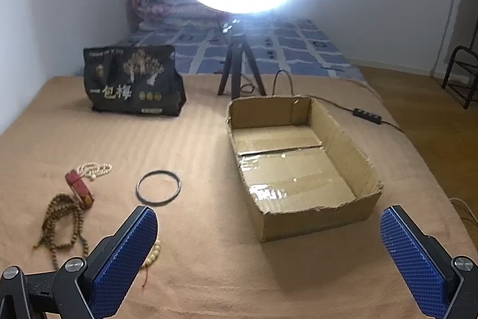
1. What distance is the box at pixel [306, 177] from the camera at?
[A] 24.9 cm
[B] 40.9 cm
[B] 40.9 cm
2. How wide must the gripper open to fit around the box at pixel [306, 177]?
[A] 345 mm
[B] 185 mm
[B] 185 mm
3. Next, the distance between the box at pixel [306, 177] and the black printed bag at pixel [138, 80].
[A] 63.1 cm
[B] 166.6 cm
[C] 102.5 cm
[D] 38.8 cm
[D] 38.8 cm
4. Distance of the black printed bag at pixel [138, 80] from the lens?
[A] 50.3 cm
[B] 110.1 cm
[A] 50.3 cm
